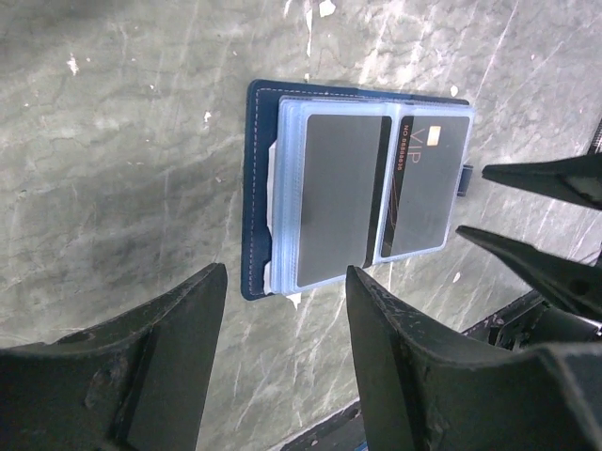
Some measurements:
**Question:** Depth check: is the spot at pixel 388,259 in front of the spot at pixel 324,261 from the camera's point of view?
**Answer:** No

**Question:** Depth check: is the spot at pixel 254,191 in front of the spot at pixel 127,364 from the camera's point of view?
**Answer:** No

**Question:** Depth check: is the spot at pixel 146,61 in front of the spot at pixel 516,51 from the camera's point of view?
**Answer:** Yes

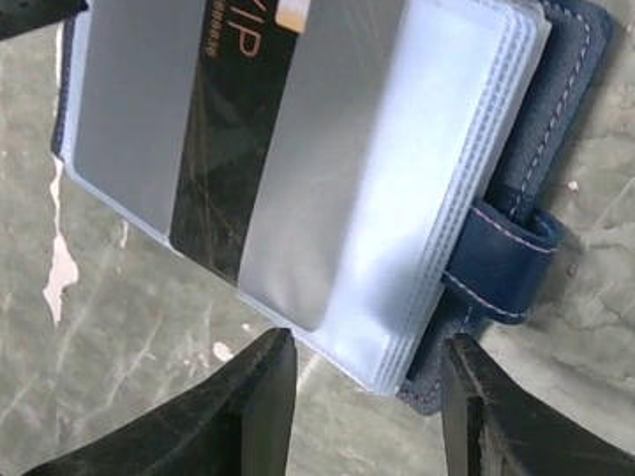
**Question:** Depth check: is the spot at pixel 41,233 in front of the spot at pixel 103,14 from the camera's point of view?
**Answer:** No

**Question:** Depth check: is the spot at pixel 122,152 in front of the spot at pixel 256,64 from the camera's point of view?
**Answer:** No

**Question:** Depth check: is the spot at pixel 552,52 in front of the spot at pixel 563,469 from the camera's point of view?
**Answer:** No

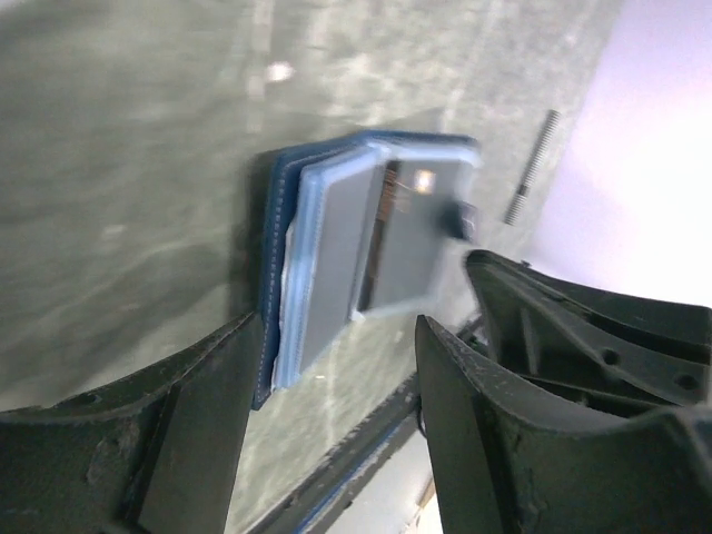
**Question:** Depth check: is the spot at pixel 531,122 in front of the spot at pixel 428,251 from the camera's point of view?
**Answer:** No

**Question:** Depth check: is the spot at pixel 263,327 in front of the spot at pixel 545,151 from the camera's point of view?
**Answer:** Yes

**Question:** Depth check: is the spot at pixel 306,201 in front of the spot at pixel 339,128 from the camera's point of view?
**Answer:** Yes

